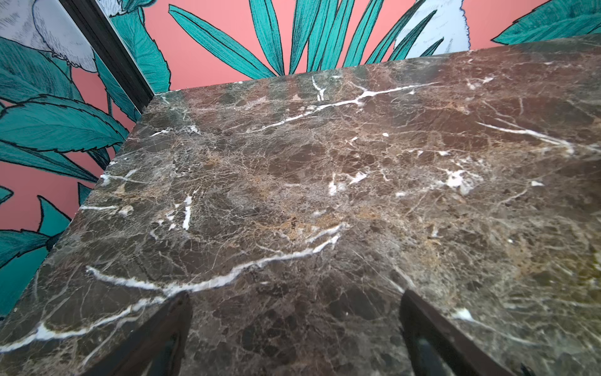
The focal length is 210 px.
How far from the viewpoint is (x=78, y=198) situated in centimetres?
29.3

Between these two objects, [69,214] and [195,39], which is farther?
[195,39]

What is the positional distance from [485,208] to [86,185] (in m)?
0.482

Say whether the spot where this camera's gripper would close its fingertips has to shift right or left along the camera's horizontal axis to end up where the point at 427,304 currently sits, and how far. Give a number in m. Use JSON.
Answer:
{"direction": "right", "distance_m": 0.051}

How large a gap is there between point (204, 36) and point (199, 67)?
0.052 m

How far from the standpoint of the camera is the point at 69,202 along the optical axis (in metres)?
0.280

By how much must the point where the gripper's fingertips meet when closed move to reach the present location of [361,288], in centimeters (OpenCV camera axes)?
(4.9, 2.1, 6.0)

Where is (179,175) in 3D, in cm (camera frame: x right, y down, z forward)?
(-13.6, -0.8, 24.7)

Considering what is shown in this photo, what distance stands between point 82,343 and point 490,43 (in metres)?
0.644

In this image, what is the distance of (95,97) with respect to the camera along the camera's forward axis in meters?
0.331

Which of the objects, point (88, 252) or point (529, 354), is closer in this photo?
point (529, 354)

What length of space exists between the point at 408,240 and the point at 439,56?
1.052 feet

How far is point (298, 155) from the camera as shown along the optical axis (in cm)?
24.4

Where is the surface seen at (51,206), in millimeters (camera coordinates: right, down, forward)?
(-304, 27, 261)

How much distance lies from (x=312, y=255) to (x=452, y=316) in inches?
3.92

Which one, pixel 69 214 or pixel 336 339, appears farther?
pixel 69 214

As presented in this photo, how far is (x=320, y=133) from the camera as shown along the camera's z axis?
26.3 cm

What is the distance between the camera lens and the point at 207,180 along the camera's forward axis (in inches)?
9.34

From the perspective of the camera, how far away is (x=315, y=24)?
0.344m

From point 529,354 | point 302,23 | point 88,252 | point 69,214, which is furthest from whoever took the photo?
point 302,23

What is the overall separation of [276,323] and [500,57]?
0.452 meters

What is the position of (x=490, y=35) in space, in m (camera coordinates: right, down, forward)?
(0.338, -0.238, 0.364)

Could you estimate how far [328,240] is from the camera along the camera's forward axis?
17.9 centimetres

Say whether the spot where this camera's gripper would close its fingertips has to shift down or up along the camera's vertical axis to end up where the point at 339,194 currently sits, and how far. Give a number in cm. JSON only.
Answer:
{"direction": "up", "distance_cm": 4.0}

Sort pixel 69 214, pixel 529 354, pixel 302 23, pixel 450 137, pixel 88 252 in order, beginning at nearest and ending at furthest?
pixel 529 354 → pixel 88 252 → pixel 450 137 → pixel 69 214 → pixel 302 23

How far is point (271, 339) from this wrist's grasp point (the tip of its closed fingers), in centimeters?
7.0

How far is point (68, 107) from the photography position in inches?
11.43
